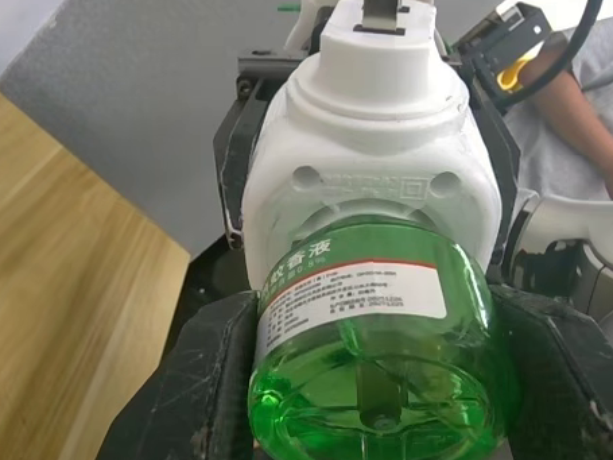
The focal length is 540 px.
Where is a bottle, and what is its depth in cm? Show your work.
Pixel: (385, 385)
Edges: (256, 351), (505, 351)
Apparent size = 505 - 256 = 249 px
True size ≈ 3.6 cm
Distance from the camera = focal length × true size / apparent size = 540 × 3.6 / 249 = 7.8 cm
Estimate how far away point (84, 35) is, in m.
0.585
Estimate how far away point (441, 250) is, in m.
0.083
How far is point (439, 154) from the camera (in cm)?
9.3
